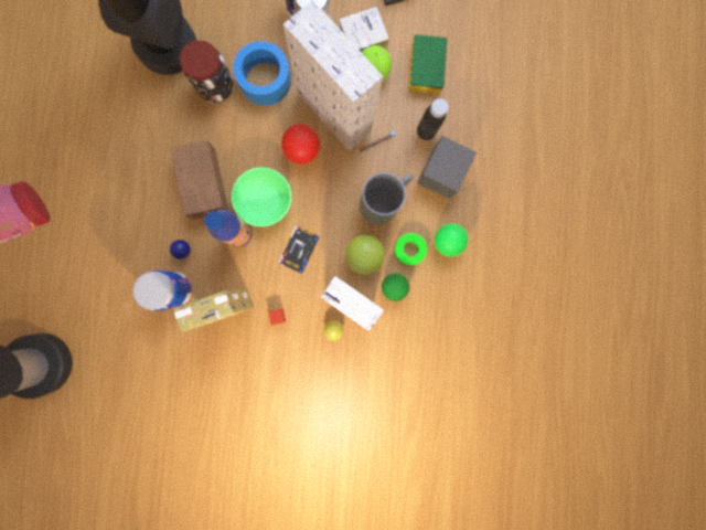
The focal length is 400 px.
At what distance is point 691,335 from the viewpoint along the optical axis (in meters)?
0.838

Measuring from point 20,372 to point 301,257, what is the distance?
20.31 inches

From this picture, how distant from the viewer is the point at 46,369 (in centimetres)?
74.9

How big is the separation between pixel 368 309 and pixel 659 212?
694 mm

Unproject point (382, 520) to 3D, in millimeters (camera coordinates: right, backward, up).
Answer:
(59, -795, -513)

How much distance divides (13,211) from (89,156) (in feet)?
1.150

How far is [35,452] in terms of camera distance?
2.546 ft

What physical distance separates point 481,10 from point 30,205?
0.912 metres

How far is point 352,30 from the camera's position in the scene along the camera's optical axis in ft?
2.673

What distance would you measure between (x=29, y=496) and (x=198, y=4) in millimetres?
1046

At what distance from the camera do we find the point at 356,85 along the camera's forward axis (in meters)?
0.608

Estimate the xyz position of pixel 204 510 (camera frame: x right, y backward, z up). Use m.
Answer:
(-0.293, -0.783, -0.486)

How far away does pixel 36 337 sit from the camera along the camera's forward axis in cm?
75.4

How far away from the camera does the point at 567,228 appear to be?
0.840 meters

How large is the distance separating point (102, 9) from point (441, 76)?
0.633 metres

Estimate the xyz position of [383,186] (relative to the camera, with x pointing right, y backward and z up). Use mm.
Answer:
(62, -805, 160)

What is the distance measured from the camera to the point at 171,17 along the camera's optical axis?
0.722 metres

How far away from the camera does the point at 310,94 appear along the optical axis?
76.1cm
